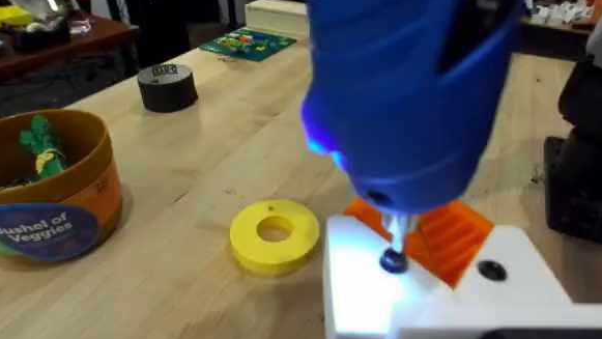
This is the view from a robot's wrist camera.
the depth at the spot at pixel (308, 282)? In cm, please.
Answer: 34.3
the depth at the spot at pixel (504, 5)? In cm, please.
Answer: 8.6
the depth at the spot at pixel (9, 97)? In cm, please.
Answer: 280.9
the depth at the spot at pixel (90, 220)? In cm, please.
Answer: 35.3
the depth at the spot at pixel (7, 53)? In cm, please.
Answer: 112.3
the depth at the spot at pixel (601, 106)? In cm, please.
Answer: 35.0
